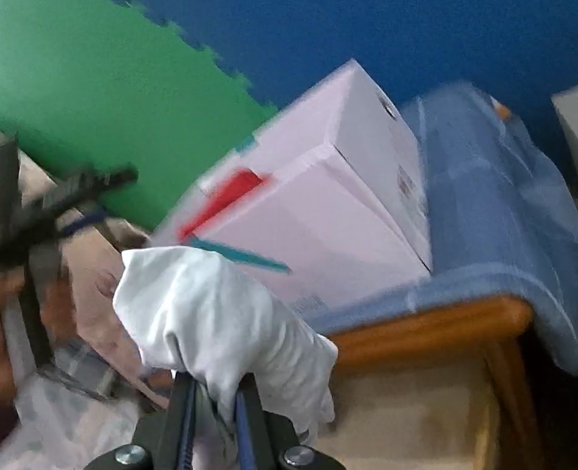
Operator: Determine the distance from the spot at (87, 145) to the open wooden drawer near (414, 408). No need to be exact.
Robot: about 0.89 meters
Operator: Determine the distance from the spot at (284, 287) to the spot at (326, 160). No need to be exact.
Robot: about 0.11 meters
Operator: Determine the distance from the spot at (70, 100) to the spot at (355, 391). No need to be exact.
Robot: about 0.82 meters
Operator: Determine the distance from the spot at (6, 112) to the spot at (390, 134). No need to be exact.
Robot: about 0.96 meters
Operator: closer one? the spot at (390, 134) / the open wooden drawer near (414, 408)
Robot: the spot at (390, 134)
